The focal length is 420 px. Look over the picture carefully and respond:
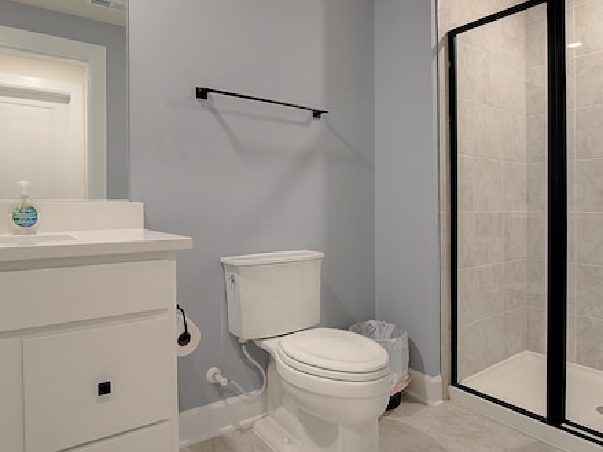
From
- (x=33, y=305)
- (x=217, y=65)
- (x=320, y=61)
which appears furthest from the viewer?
(x=320, y=61)

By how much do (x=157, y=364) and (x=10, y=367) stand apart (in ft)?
1.06

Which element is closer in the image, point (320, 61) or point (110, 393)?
point (110, 393)

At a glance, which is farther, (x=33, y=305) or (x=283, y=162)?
(x=283, y=162)

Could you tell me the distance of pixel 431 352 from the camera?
2120 mm

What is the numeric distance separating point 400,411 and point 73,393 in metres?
1.50

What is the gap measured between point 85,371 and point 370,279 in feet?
5.25

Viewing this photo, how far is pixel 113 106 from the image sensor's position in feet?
5.14

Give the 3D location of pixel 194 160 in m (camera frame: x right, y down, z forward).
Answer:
(-0.44, -0.27, 1.75)

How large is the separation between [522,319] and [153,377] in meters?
1.75

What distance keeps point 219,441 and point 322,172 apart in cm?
129

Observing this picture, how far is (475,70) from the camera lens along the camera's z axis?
214cm

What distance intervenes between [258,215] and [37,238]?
2.89 ft

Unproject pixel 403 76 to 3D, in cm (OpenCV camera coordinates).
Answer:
(54, -79, 219)

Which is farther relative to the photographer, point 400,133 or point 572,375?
point 400,133

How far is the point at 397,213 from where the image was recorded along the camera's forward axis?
2.26m

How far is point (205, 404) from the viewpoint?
1.81m

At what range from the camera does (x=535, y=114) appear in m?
1.93

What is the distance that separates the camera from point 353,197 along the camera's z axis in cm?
229

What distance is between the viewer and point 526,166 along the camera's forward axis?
1986 mm

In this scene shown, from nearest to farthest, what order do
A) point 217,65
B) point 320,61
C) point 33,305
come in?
point 33,305 < point 217,65 < point 320,61

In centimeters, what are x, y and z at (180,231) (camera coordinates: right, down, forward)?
(-49, 2, 173)

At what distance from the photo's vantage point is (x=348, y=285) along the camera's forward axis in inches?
90.2
